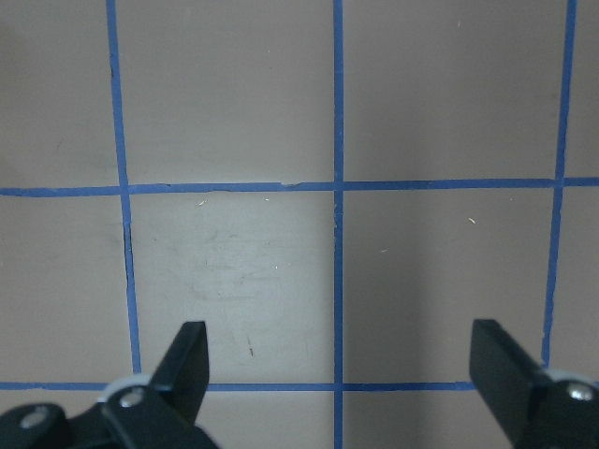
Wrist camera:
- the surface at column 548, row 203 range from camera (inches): 19.0
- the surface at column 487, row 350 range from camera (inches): 5.2
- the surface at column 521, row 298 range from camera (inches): 19.6
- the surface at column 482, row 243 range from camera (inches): 19.3
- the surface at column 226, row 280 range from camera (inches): 19.9
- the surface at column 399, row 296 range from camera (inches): 19.8
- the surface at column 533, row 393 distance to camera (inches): 4.2
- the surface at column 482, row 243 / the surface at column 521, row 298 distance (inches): 3.2
